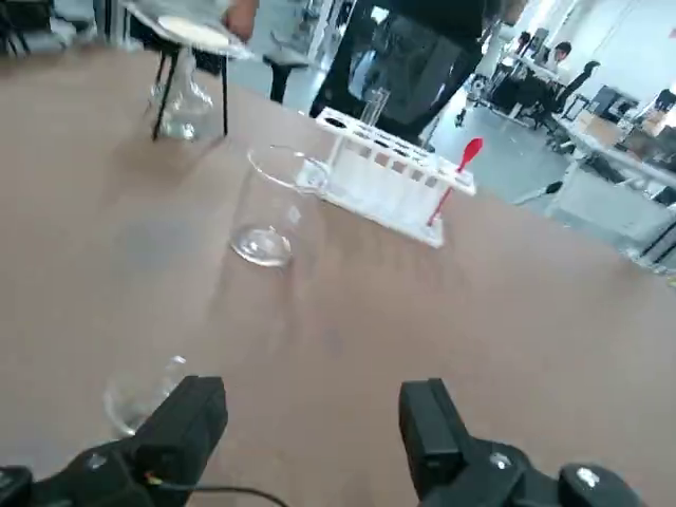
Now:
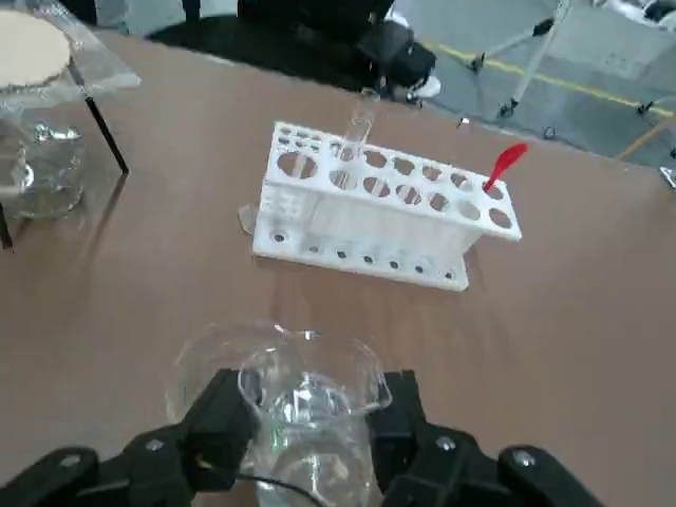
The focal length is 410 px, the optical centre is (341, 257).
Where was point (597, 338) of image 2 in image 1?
[544, 307]
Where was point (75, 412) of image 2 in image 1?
[173, 208]
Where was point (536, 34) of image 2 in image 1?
[548, 192]
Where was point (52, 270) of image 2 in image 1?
[174, 156]
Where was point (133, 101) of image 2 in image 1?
[237, 111]
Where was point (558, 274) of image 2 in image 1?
[518, 268]
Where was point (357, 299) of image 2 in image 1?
[359, 227]
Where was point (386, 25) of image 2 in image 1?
[415, 139]
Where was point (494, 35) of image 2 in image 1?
[517, 196]
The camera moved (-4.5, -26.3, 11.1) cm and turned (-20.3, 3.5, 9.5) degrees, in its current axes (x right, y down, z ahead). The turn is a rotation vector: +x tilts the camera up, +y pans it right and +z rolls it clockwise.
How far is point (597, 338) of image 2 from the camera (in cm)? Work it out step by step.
In image 1: (544, 307)
Lens distortion: small
With the camera's turn undone = (544, 307) rotated by (20.3, -3.5, -9.5) degrees = (513, 128)
Parallax in y = 128 − 338 = -210 px
Pixels from centre = 128 − 257 = -129 px
Depth = (focal length × move down − pixels from centre × move ahead) ÷ parallax = (410 × (-26.3) − (-129) × 11.1) ÷ (-210) = (-10783 − (-1431.9)) ÷ (-210) = -9351.1 ÷ (-210) = 44.5 cm
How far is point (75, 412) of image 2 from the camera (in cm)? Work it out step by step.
In image 1: (173, 208)
Lens distortion: small
With the camera's turn undone = (173, 208) rotated by (20.3, -3.5, -9.5) degrees = (104, 80)
Parallax in y = 80 − 412 = -332 px
Pixels from centre = 80 − 257 = -177 px
Depth = (focal length × move down − pixels from centre × move ahead) ÷ parallax = (410 × (-26.3) − (-177) × 11.1) ÷ (-332) = (-10783 − (-1964.7)) ÷ (-332) = -8818.3 ÷ (-332) = 26.6 cm
